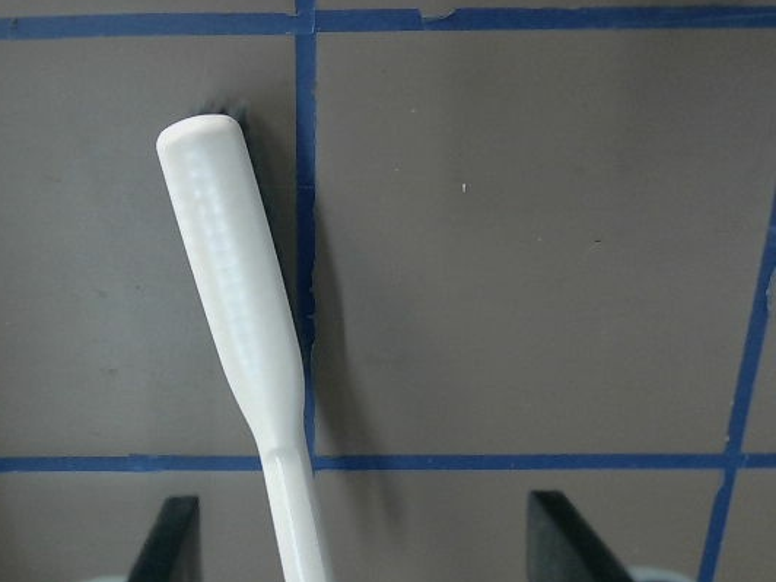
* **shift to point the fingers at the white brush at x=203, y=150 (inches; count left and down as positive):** (2, -4)
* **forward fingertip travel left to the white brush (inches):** 5
